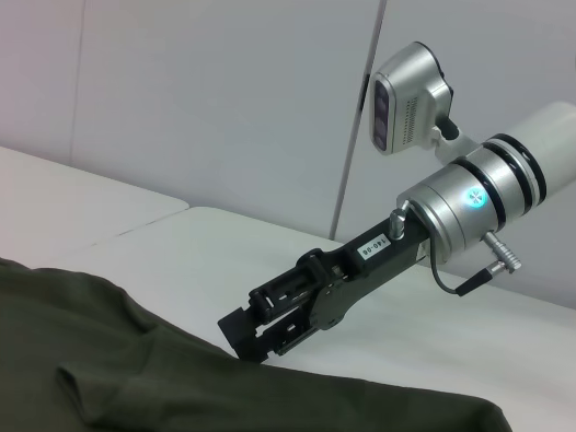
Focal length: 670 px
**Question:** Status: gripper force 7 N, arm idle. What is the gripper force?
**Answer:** The gripper force is 7 N.

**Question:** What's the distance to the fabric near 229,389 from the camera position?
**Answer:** Approx. 432 mm

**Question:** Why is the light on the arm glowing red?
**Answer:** The light on the arm is glowing blue-green, not red.

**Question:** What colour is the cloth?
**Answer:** The cloth is dark green.

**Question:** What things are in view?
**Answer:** Robot arm, black gripper, camera-like device, cable, cloth, white table, wall

